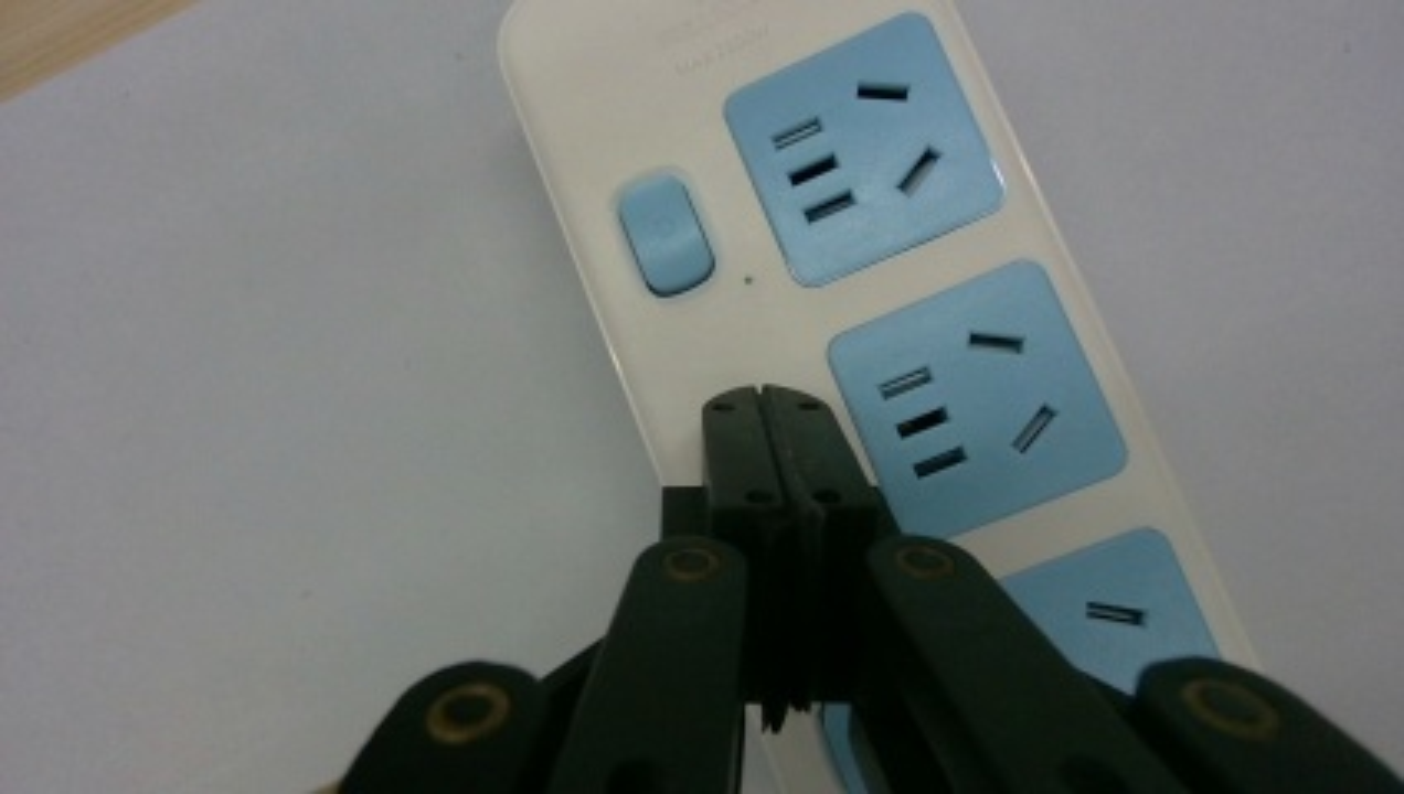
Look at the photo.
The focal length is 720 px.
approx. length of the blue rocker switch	1.8 cm.
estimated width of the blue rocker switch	1.1 cm.
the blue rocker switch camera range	11.2 cm.
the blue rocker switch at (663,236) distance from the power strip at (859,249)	3.0 cm.
